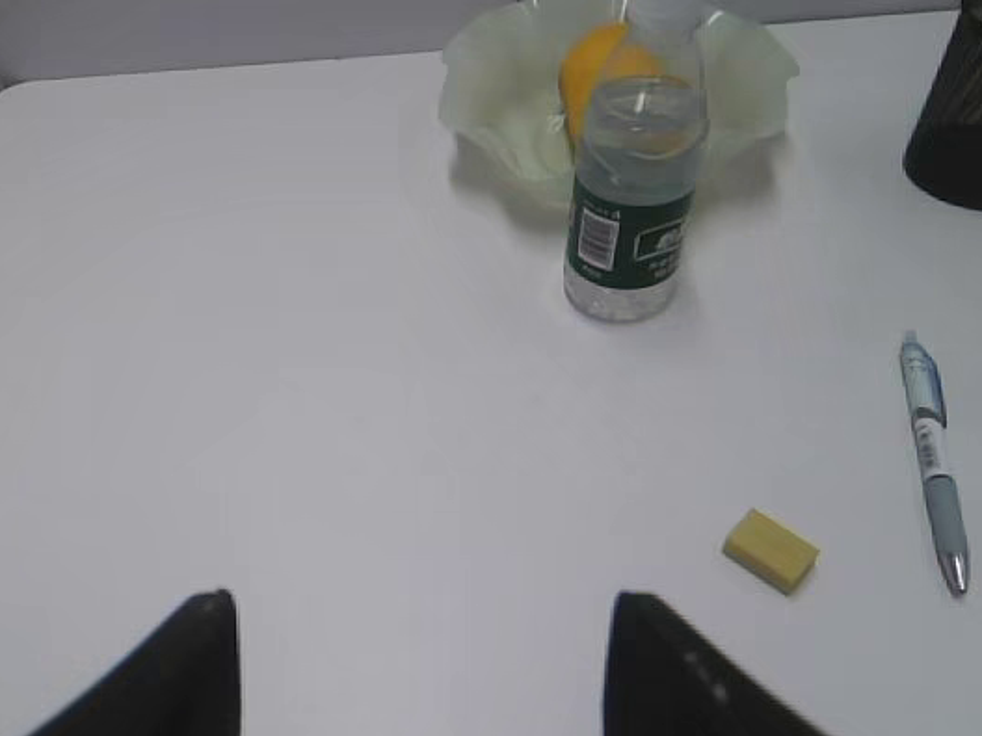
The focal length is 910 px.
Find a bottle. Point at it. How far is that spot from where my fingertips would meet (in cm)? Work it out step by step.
Where the fingertips would meet: pixel (419, 683), depth ≈ 12.0 cm
Bottle: pixel (640, 153), depth ≈ 41.4 cm
Forward = object depth − fingertip depth = 41.4 − 12.0 = 29.4 cm
Right of the fingertips ≈ 10.6 cm
Down from the fingertips ≈ -15.3 cm
Straight-line distance = √(forward² + right² + down²) = √(29.4² + 10.6² + (-15.3)²) = 34.8 cm
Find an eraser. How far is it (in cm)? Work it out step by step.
Pixel: (759, 543)
Edges: (756, 572), (784, 529)
Size in the image = √((784 − 756)² + (572 − 529)²) = 51 px
Actual size ≈ 2.3 cm
Distance = focal length × actual size / size in the image = 910 × 2.3 / 51 = 41.0 cm
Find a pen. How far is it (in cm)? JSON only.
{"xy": [921, 376], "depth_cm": 43.9}
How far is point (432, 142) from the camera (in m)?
0.61
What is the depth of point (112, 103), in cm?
66.9
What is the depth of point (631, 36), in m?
0.40
